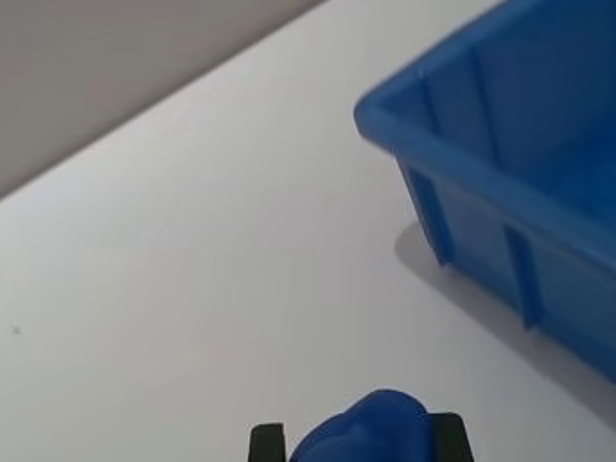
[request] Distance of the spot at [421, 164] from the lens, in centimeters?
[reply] 20.5 centimeters
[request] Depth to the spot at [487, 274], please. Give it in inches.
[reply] 9.8 inches
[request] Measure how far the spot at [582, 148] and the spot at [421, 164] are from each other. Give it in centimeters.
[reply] 11.3 centimeters
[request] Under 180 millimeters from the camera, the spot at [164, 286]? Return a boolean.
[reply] false
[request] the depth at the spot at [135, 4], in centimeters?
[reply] 43.7 centimeters
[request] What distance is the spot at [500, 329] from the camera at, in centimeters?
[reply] 24.5 centimeters
